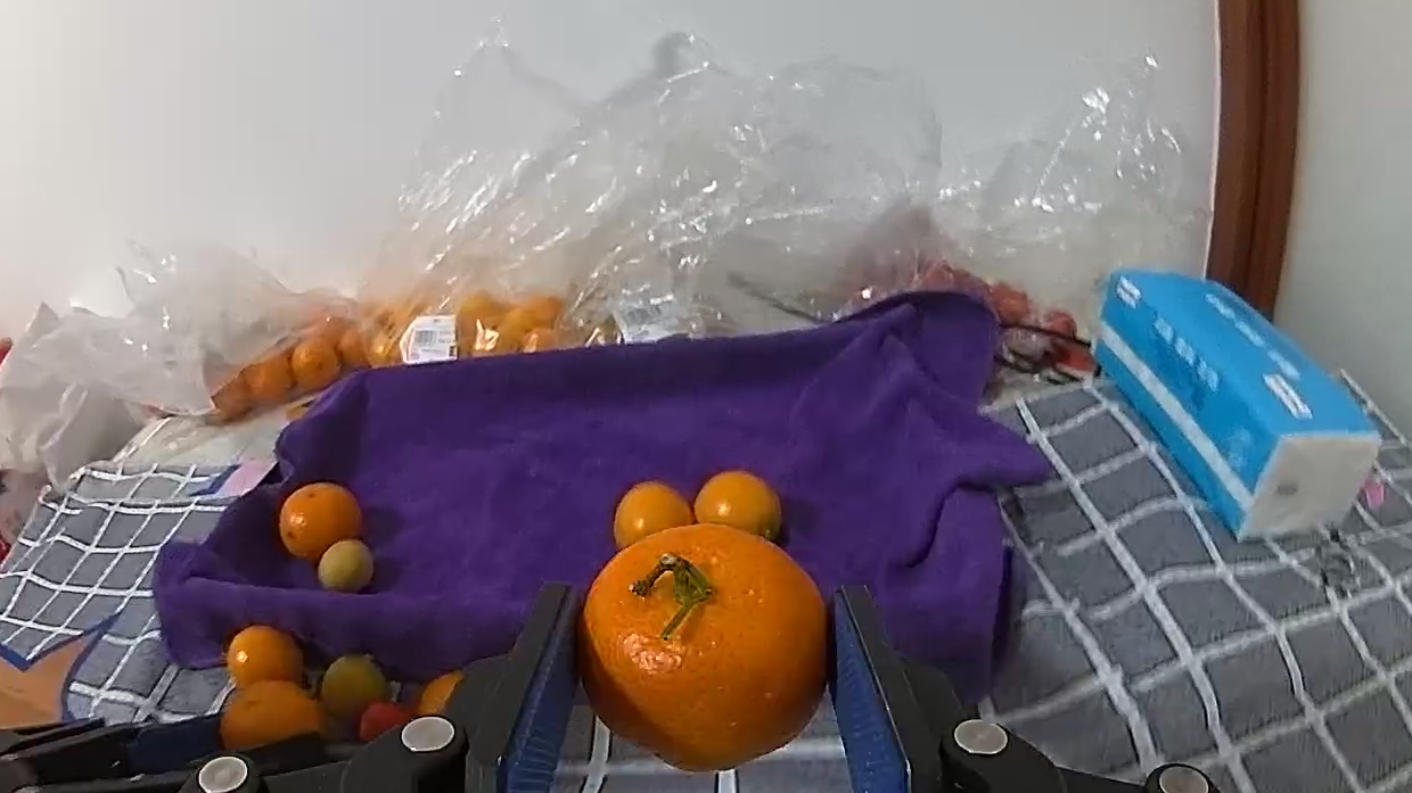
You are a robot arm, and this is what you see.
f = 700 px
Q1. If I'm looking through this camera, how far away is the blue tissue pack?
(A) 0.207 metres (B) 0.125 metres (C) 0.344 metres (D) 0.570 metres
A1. (A) 0.207 metres

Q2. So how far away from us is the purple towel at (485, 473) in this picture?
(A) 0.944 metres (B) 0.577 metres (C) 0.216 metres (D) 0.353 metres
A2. (D) 0.353 metres

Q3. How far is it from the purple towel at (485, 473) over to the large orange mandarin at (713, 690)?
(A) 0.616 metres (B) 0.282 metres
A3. (B) 0.282 metres

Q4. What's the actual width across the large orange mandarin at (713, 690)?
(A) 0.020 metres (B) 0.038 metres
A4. (B) 0.038 metres

